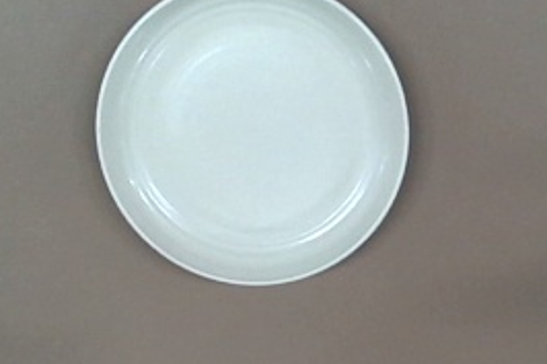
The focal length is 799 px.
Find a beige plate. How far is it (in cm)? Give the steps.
Location: (253, 130)
Opposite edges: (95, 131), (410, 131)
Apparent size = 410 − 95 = 315 px
Physical size ≈ 20.1 cm
Depth = focal length × physical size ÷ apparent size = 799 × 20.1 ÷ 315 = 51.0 cm
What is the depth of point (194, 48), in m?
0.51
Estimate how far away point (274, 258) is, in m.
0.55
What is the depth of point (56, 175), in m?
0.54
